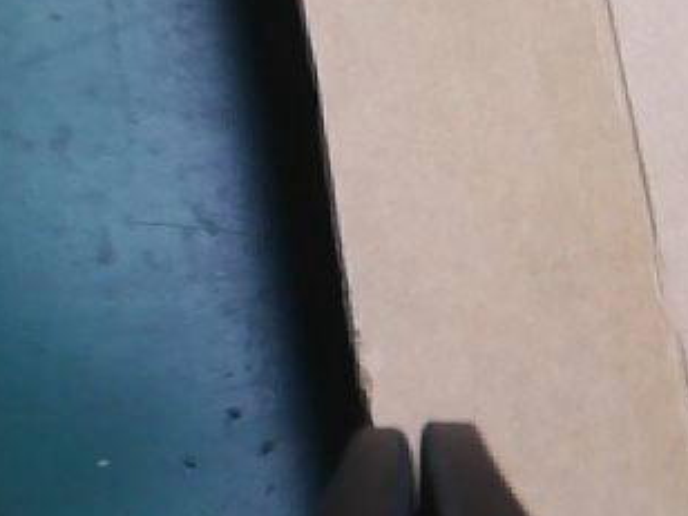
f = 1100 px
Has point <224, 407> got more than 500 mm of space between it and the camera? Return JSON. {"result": false}
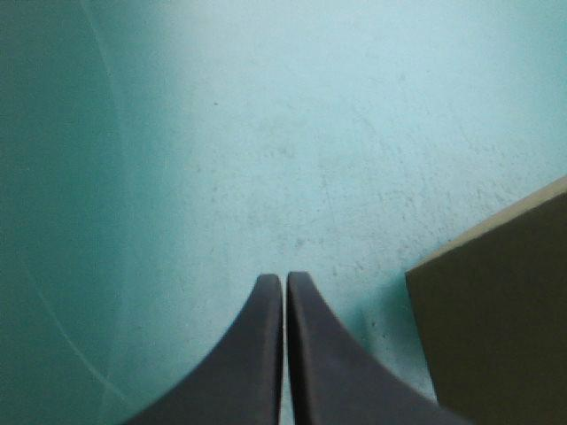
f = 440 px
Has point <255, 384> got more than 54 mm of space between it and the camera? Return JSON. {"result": true}
